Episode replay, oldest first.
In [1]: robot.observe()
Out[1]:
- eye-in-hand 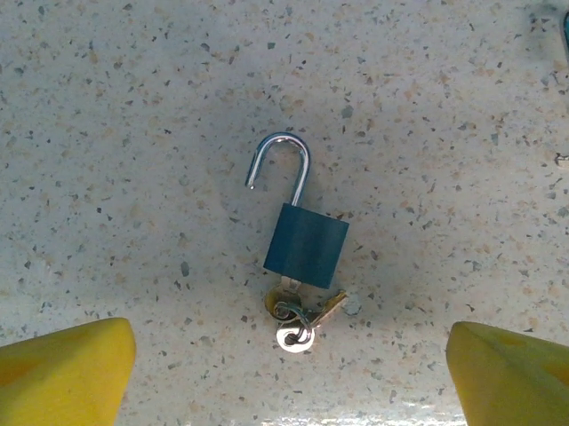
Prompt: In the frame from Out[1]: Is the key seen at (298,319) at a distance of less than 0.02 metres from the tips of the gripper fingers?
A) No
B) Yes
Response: A

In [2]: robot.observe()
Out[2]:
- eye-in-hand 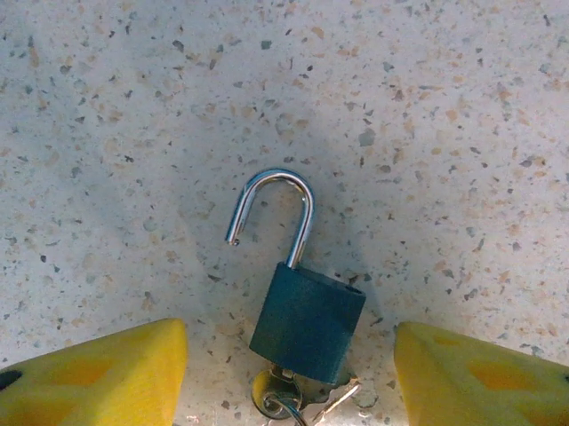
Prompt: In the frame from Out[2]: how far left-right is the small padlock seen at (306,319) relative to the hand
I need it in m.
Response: 0.005 metres right

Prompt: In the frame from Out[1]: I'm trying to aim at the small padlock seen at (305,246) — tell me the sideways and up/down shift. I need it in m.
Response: 0.005 metres right and 0.009 metres up

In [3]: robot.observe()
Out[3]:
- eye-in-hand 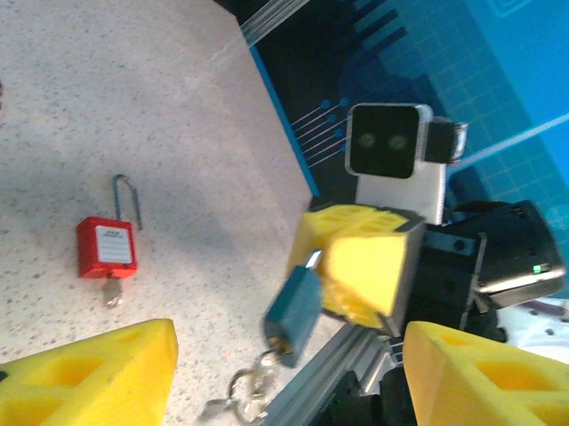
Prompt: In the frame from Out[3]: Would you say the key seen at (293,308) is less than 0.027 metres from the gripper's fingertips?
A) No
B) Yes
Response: B

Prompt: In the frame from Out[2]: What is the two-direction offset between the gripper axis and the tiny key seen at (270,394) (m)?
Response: 0.005 metres left and 0.015 metres down

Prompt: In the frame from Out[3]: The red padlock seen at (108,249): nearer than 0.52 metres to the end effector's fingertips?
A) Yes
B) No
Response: A

